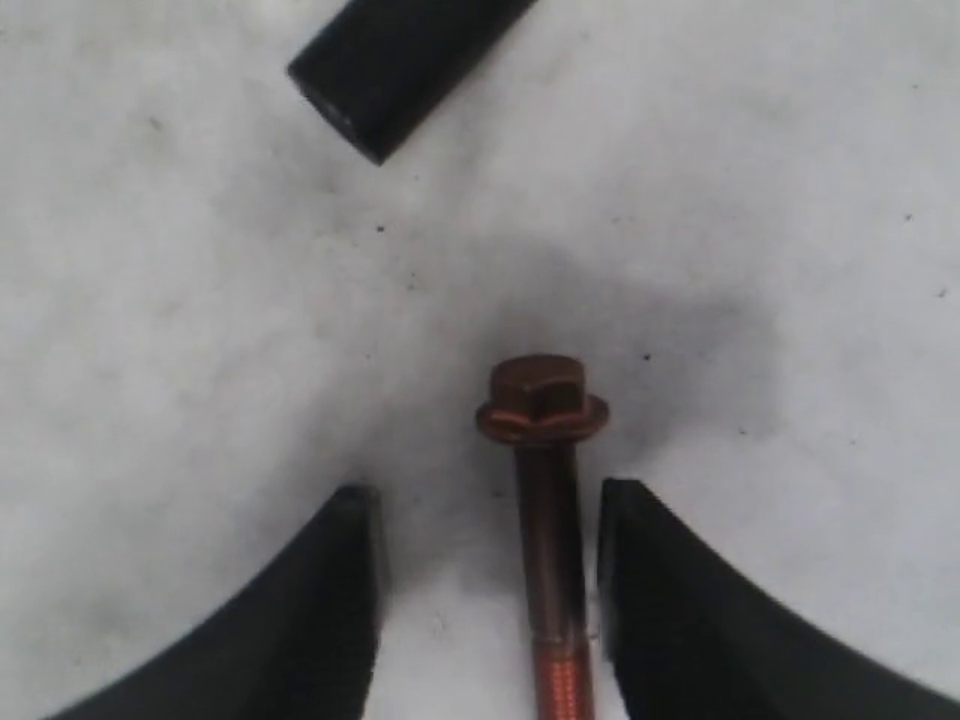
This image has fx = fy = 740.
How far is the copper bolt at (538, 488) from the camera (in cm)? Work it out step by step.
Actual span ≈ 5.1 cm
Edges: (531, 649), (545, 354)
Span in pixels = √((545 - 531)² + (649 - 354)²) = 295 px
Distance from the camera = focal length · actual span / span in pixels = 740 · 5.1 / 295 = 12.8 cm
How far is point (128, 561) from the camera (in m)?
0.117
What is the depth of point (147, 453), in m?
0.114
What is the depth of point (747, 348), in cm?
13.3
